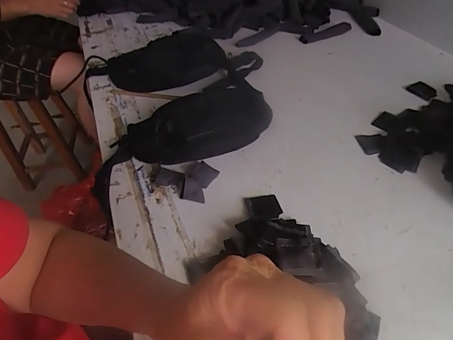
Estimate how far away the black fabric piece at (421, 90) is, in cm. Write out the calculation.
Endpoints: (410, 84), (435, 97)
Actual size ≈ 6.0 cm
Apparent size = √((435 − 410)² + (97 − 84)²) = 28 px
Focal length ≈ 310 px
Distance = focal length × actual size ÷ apparent size = 310 × 6.0 ÷ 28 = 66.4 cm
